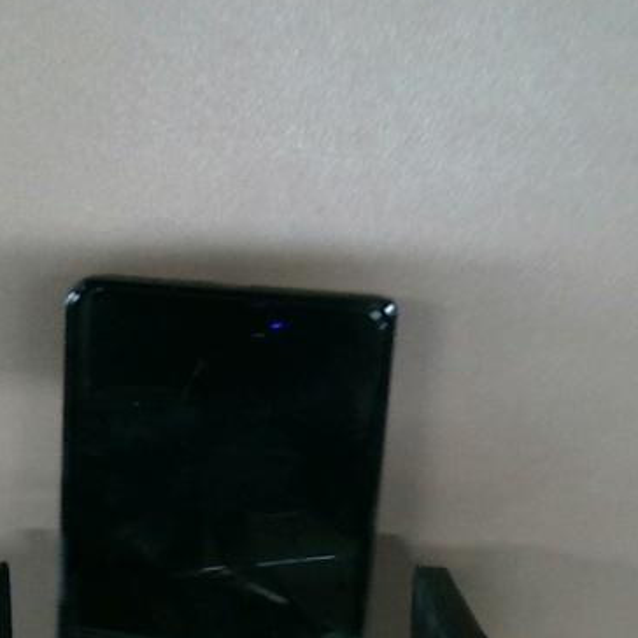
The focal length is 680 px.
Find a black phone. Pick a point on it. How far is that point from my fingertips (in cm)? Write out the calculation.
Where the fingertips would meet: pixel (213, 579), depth ≈ 16.4 cm
Black phone: pixel (225, 407), depth ≈ 14.3 cm
Forward = object depth - fingertip depth = 14.3 - 16.4 = -2.1 cm
Right of the fingertips ≈ 0.4 cm
Down from the fingertips ≈ -4.5 cm
Total distance = √(forward² + right² + down²) = √((-2.1)² + 0.4² + (-4.5)²) = 5.0 cm
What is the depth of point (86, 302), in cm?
14.0
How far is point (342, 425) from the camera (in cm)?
14.2
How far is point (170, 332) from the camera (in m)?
0.140
